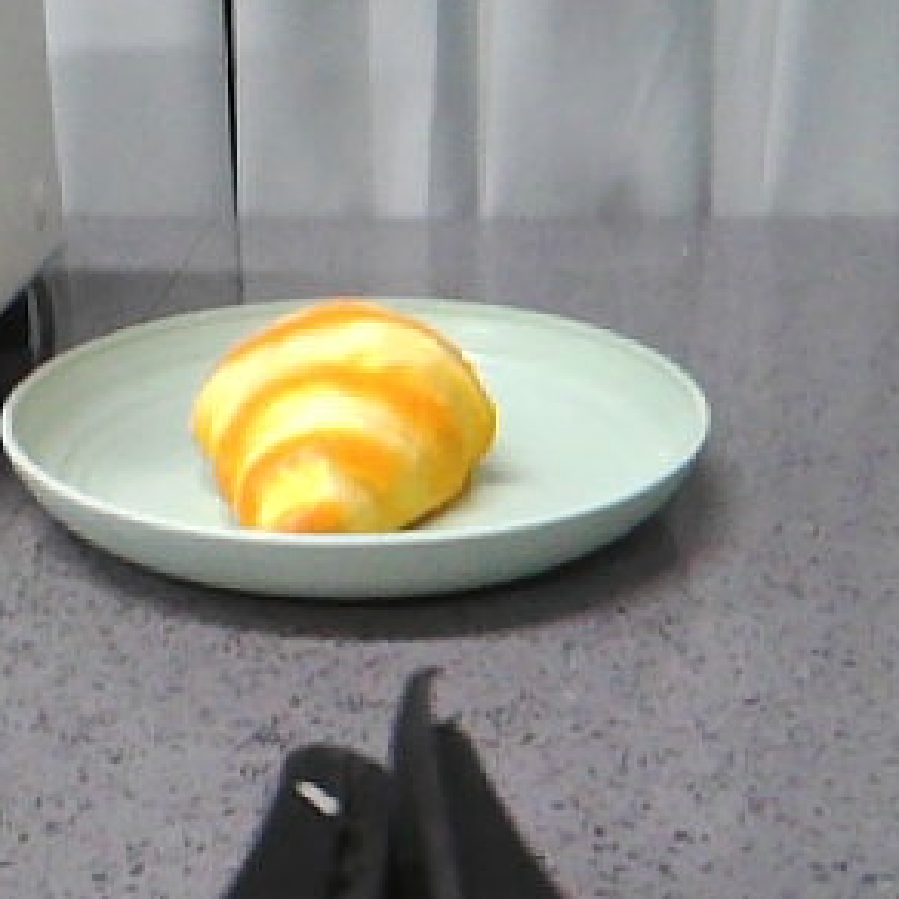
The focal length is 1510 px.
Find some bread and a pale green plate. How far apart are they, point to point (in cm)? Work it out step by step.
Bread: at (346, 417), depth ≈ 38.2 cm
Pale green plate: at (604, 423), depth ≈ 45.9 cm
Difference across the image ≈ 7.8 cm
Depth difference = 45.9 - 38.2 = 7.7 cm
Distance = sqrt(difference across the image^2 + depth difference^2) = sqrt(7.8^2 + 7.7^2) = 11.0 cm
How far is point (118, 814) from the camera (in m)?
0.294
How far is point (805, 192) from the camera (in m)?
0.747
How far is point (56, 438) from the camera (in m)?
0.434
